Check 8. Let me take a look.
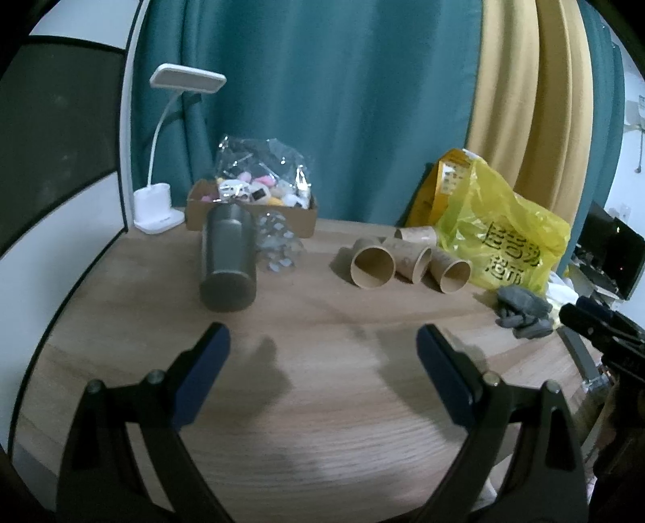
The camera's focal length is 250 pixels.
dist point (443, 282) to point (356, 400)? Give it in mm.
310 mm
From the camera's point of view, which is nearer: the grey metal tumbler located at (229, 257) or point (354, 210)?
The grey metal tumbler located at (229, 257)
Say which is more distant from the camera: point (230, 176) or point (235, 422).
Point (230, 176)
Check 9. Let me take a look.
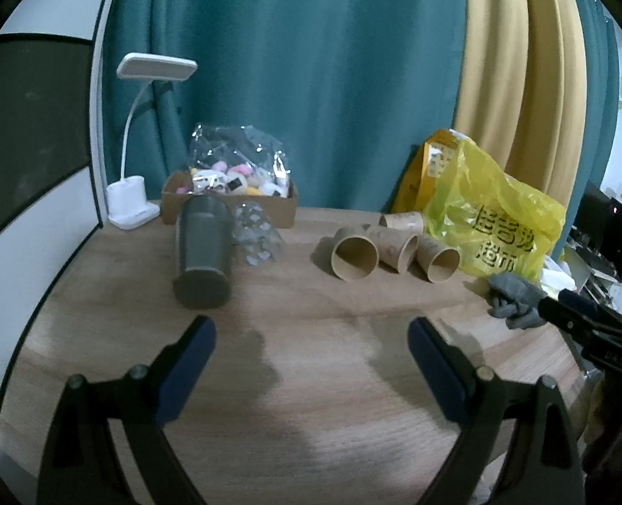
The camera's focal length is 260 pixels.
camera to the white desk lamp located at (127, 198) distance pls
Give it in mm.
398 mm
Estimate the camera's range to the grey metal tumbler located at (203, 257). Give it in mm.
263 mm
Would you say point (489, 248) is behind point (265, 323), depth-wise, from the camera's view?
Yes
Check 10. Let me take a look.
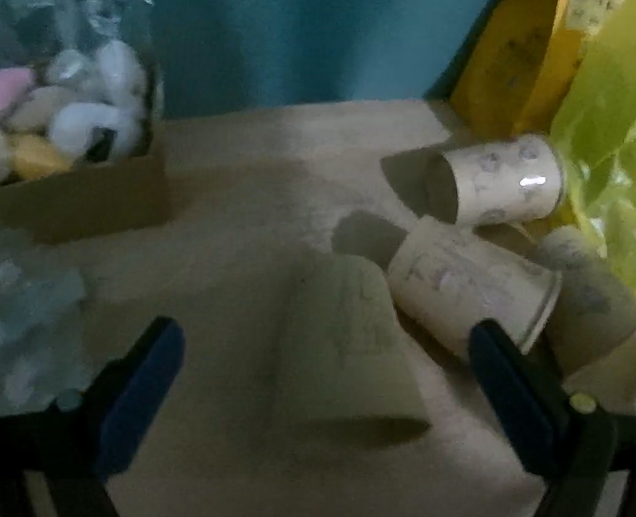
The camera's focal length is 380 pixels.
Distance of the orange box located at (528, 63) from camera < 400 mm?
Yes
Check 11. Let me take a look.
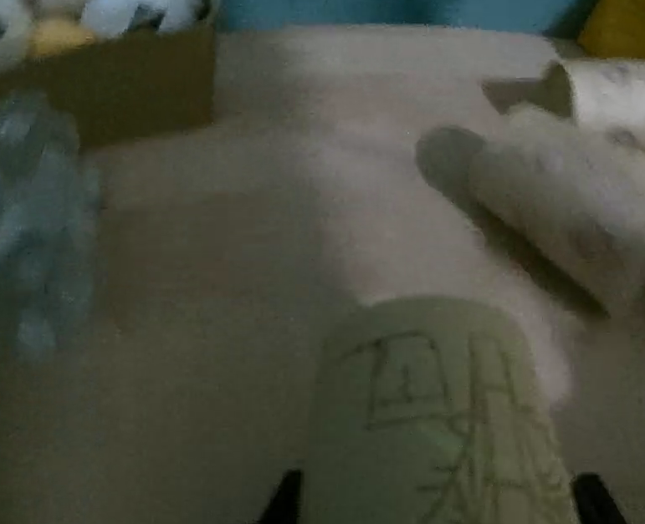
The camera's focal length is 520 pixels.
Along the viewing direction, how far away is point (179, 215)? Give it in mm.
225 mm
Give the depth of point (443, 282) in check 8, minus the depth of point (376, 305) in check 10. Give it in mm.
270 mm
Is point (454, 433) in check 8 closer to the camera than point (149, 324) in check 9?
Yes
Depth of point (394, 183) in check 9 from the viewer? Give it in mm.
594 mm
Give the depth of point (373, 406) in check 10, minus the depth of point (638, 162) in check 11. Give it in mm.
-42 mm
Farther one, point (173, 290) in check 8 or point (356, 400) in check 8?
Point (173, 290) in check 8
